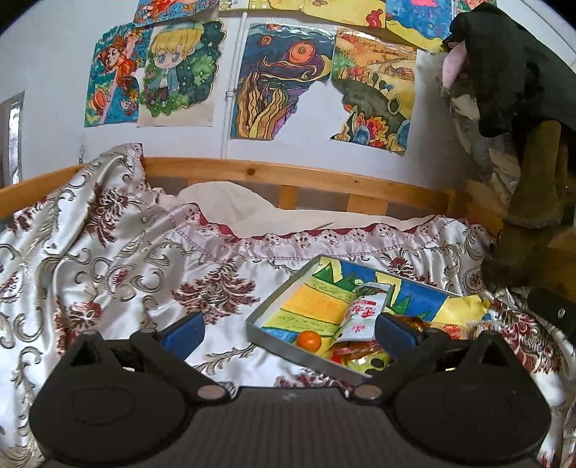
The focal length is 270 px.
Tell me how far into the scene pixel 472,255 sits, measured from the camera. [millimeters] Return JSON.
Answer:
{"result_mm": 503}
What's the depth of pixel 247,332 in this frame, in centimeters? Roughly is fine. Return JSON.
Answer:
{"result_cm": 36}
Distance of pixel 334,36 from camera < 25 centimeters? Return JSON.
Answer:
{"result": false}
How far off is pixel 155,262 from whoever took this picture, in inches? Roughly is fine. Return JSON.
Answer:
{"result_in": 17}
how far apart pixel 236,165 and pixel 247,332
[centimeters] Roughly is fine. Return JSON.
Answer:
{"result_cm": 48}
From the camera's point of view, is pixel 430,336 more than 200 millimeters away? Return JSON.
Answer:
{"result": false}
